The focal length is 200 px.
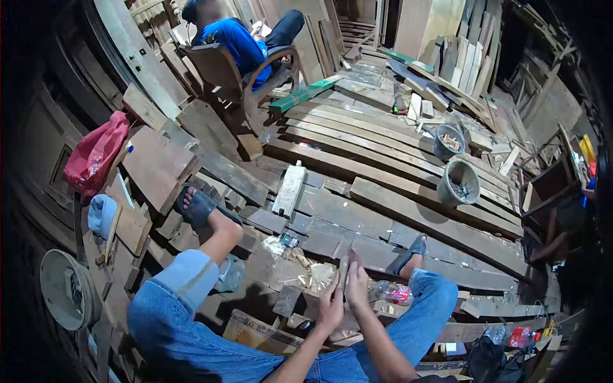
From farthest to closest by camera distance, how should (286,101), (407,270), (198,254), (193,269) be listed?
(286,101), (407,270), (198,254), (193,269)

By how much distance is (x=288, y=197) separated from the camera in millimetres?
1132

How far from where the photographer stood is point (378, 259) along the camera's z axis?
0.926 metres

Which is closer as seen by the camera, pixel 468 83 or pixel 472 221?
pixel 472 221

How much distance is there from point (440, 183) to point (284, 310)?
99.7cm

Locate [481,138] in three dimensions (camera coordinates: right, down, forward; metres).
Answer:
(1.471, -0.441, 1.176)

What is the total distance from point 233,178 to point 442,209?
125.3 cm

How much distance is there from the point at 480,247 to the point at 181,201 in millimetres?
1729

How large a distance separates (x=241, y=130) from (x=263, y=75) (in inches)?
18.80

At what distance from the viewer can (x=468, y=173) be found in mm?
914

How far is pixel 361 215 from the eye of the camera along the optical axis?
1.121 m

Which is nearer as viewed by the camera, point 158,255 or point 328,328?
point 328,328

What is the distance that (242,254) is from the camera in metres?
1.026

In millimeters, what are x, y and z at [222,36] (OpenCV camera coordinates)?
(-441, -762, 678)

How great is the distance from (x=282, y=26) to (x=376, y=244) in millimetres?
1475

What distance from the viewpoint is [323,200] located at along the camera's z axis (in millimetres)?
1175

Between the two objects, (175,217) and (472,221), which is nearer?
(175,217)

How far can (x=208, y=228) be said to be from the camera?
0.604 meters

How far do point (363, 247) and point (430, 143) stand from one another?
2.987ft

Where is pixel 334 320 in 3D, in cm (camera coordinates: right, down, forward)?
(5.5, 30.2, 38.0)

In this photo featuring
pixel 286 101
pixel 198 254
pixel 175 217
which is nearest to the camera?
pixel 198 254

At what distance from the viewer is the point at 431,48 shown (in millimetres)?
1500

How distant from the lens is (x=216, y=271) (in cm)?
42.5
